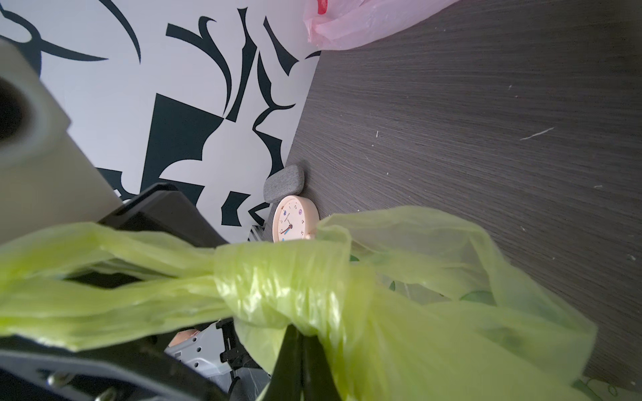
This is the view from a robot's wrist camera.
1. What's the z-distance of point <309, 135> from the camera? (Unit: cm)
It's 50.7 cm away.
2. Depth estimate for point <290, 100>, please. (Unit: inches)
Its depth is about 23.1 in.
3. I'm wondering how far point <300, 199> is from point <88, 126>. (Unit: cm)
That's roughly 40.4 cm.
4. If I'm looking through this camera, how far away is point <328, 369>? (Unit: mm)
It's about 71 mm away.
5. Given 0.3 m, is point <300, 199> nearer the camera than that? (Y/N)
N
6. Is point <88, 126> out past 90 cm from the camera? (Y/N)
N
